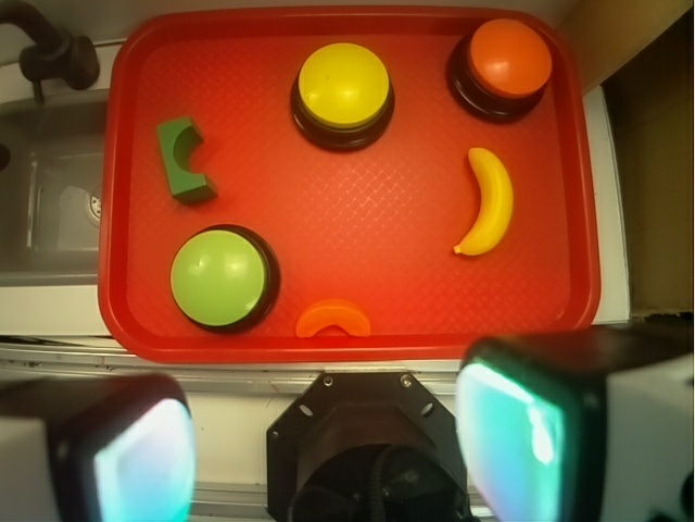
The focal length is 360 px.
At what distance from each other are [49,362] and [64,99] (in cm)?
24.8

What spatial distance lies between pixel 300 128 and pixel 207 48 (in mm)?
119

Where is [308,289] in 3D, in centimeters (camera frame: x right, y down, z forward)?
(-1.8, 2.0, 30.0)

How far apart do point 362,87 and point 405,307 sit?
181mm

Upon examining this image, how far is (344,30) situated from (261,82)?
89 millimetres

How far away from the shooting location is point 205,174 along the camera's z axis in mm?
306

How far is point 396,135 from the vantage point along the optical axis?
1.024 ft

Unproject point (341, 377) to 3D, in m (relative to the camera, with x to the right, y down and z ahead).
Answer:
(0.009, 0.089, 0.286)

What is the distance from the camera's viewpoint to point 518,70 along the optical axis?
0.286 metres

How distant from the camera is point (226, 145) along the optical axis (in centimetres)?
30.9

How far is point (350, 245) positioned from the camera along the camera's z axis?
30.3cm

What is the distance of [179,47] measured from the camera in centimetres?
31.5

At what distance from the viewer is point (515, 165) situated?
312 mm

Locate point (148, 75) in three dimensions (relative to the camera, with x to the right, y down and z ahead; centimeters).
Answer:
(-16.6, -17.3, 31.3)

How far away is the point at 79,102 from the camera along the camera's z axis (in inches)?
12.61

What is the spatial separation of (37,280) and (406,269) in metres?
0.333

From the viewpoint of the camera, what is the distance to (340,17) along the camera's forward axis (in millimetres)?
304

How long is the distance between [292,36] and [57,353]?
1.172 ft
